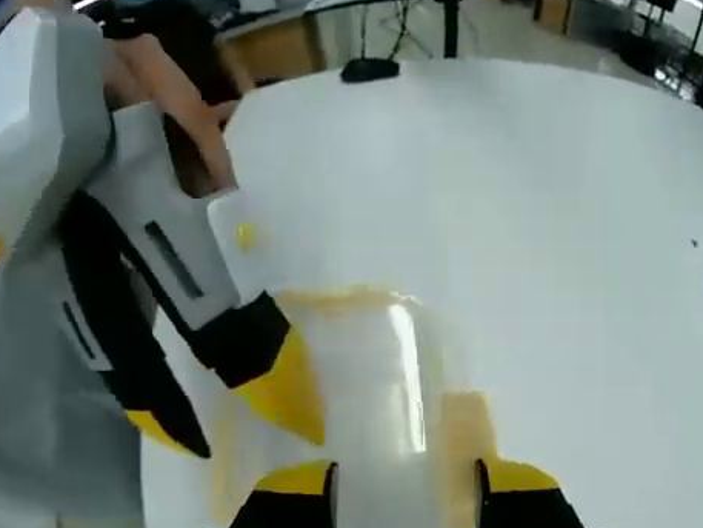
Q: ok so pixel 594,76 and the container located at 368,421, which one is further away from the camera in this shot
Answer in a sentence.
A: Of the pair pixel 594,76 and the container located at 368,421, the one farther out is pixel 594,76.
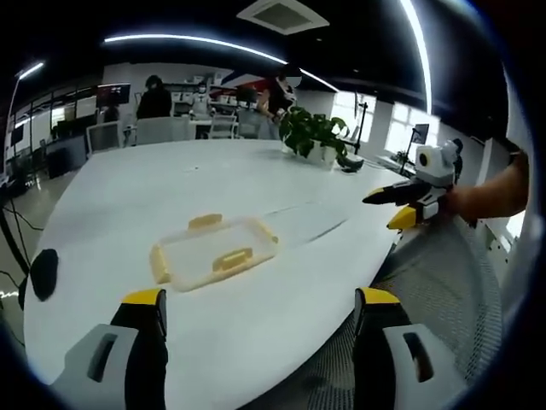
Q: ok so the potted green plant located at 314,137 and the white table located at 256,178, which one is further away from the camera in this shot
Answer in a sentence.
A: Of the pair the potted green plant located at 314,137 and the white table located at 256,178, the one farther out is the potted green plant.
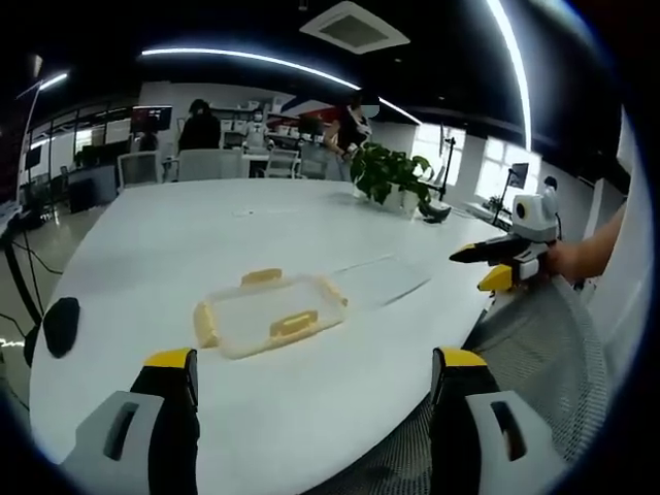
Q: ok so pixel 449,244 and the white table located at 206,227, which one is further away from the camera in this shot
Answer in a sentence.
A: Of the pair pixel 449,244 and the white table located at 206,227, the one farther out is pixel 449,244.
